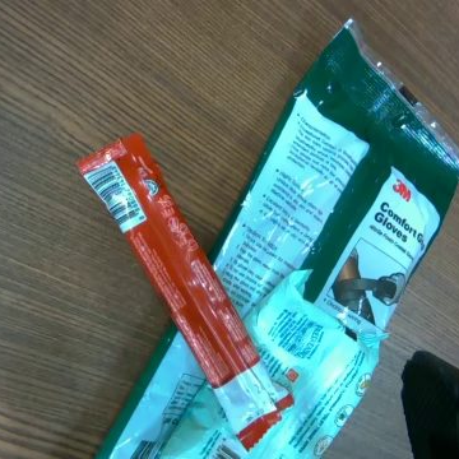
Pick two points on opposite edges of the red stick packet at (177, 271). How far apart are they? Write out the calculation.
True span ≈ 15.2 cm
Edge pixels: (106, 147), (268, 429)
Span in pixels = √((268 − 106)² + (429 − 147)²) = 325 px
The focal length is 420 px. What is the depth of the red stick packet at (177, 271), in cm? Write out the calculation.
Distance = focal length × true span ÷ span in pixels = 420 × 15.2 ÷ 325 = 19.6 cm
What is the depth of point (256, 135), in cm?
22.2
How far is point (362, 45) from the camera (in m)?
0.23
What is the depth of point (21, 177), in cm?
18.2
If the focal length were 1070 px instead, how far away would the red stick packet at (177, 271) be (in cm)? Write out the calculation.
Distance = focal length × true span ÷ span in pixels = 1070 × 15.2 ÷ 325 = 50.0 cm
